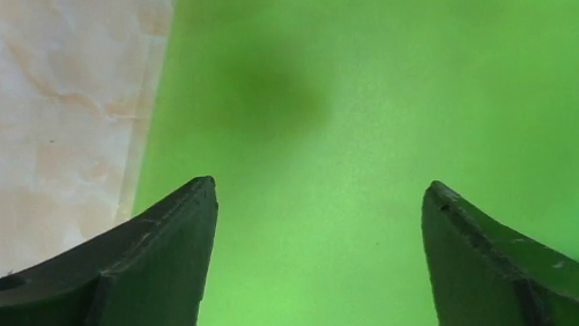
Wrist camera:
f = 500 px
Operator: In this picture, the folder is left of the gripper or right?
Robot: Right, no doubt.
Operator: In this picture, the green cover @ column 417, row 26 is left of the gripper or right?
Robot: Right, no doubt.
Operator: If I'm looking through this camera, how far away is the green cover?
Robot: Its depth is about 20.1 cm.
